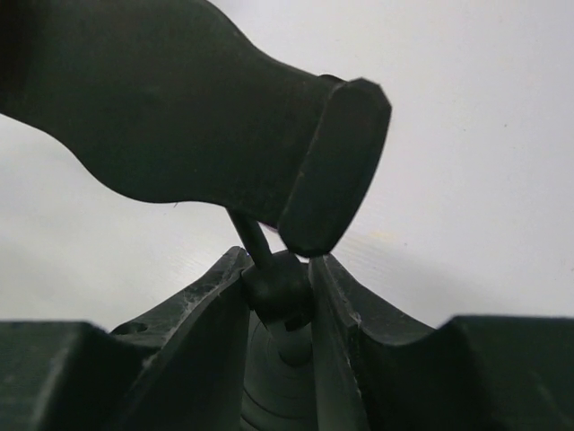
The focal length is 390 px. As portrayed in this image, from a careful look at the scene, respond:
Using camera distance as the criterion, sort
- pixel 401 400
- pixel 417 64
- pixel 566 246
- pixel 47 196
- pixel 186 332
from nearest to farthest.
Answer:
pixel 401 400
pixel 186 332
pixel 566 246
pixel 47 196
pixel 417 64

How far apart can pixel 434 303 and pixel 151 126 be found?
0.754ft

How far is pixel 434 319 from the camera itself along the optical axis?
0.802 feet

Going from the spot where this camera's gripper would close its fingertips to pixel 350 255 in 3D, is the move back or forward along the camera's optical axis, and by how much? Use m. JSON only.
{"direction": "forward", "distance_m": 0.121}

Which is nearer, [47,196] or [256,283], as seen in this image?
[256,283]

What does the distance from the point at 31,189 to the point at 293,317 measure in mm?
310

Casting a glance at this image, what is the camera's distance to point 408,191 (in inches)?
11.42

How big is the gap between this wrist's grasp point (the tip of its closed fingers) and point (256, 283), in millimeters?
39

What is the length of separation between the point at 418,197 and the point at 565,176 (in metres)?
0.11

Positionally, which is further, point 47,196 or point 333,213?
point 47,196

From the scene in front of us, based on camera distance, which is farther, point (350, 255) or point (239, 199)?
point (350, 255)

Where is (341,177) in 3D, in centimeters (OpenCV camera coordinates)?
(0.9, -0.6, 6.3)

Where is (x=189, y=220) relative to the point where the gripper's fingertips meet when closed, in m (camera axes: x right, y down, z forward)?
(-0.072, -0.014, 0.147)

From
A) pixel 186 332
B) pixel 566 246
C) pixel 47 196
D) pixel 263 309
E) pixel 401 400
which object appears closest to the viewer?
pixel 401 400

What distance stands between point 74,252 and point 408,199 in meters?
0.25

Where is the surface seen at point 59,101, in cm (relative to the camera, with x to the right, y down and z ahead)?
(-4.0, -2.0, 6.7)

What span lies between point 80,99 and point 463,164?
28.8 cm

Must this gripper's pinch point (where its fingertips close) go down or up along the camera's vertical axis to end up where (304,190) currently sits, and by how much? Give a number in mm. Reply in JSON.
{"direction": "up", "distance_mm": 22}

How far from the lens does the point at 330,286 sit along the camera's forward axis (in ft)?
0.34

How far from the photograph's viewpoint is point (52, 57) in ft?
0.22

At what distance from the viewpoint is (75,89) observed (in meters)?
0.07

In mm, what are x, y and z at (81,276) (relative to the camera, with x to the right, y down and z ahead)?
(-150, 44, 282)

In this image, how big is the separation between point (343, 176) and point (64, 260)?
11.40 inches

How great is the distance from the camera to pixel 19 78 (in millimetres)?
67

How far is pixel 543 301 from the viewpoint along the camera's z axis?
0.24 m

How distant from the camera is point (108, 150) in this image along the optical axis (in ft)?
0.22

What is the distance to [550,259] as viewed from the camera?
0.26 m
